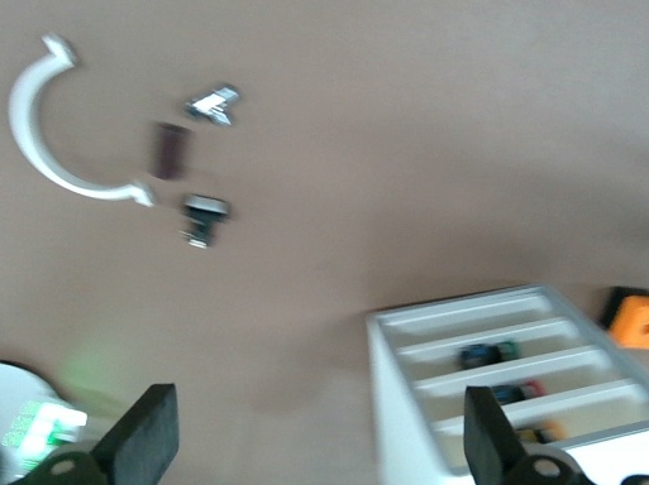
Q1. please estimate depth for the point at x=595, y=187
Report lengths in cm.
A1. 70 centimeters

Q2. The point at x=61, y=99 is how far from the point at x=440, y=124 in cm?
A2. 45 centimeters

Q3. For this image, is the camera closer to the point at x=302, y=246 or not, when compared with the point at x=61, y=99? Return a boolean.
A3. False

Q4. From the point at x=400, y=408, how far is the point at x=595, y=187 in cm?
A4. 43 centimeters

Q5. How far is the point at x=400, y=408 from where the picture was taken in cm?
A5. 62 centimeters

